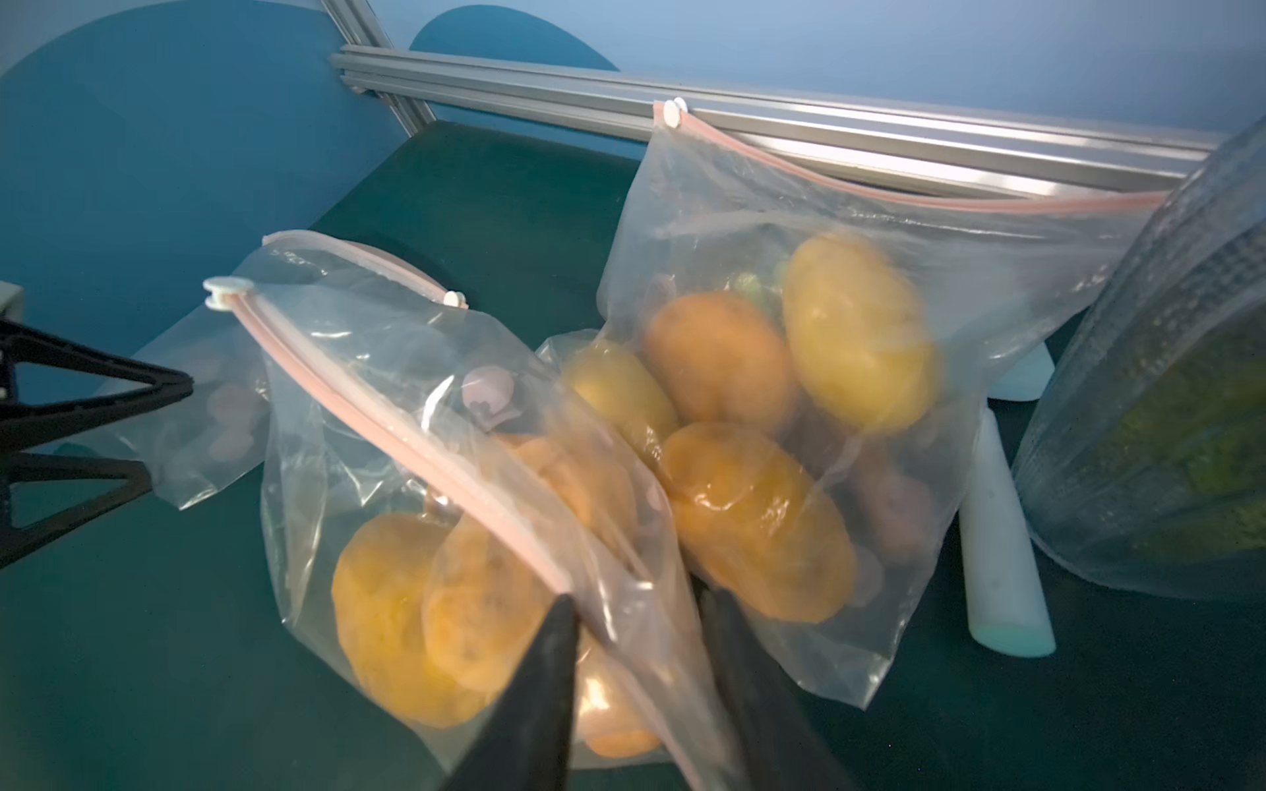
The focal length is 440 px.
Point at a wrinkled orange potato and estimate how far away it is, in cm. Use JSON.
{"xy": [762, 534], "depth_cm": 16.7}
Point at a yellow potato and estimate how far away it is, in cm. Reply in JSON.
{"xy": [864, 352], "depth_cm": 18.0}
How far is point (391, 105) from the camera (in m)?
0.578
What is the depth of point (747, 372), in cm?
20.4
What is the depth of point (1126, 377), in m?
0.131
